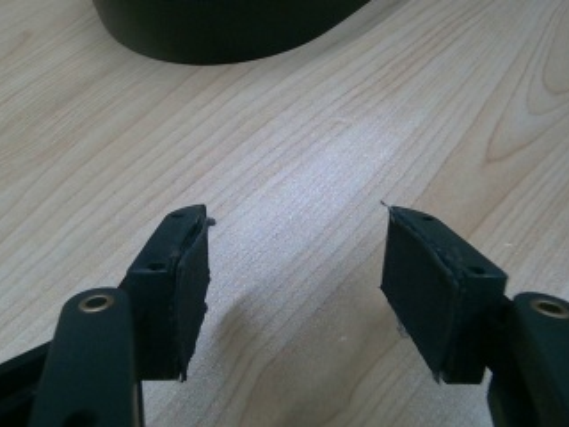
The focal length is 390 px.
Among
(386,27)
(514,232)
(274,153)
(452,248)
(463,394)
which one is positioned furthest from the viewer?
(386,27)

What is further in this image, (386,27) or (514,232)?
(386,27)

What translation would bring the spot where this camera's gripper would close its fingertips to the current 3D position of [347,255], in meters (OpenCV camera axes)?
(0.018, 0.006, 0.012)

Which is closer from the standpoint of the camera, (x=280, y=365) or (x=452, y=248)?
(x=452, y=248)

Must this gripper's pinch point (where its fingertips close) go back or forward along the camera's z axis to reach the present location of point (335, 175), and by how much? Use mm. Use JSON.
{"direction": "forward", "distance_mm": 29}

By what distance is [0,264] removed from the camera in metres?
0.13

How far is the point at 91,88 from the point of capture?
0.565 feet

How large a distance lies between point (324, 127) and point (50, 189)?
4.32 inches

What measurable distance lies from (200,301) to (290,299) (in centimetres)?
3.8

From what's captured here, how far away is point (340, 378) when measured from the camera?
0.352 ft

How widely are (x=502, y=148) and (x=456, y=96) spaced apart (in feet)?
0.10

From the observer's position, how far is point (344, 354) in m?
0.11

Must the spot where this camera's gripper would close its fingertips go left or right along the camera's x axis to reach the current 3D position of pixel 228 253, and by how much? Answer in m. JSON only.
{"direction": "left", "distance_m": 0.021}

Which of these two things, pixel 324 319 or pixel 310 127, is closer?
pixel 324 319

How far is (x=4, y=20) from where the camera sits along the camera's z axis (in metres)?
0.20

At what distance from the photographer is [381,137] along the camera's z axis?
0.495 feet

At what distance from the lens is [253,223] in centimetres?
13.3

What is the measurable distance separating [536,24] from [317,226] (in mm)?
146

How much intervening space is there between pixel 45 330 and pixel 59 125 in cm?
9.0

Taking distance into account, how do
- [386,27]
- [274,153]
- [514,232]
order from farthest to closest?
1. [386,27]
2. [274,153]
3. [514,232]

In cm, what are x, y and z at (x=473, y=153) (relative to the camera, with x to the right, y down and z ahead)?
(6.9, -2.2, 14.5)

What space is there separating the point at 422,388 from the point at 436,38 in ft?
0.49

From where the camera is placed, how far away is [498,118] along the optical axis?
154 mm

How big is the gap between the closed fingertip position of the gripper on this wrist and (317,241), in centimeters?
1.7

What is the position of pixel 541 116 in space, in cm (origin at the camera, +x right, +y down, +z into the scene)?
(9.8, -3.7, 15.3)

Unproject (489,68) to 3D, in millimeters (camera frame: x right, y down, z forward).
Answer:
(86, -61, 168)

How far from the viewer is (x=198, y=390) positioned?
10.6 centimetres
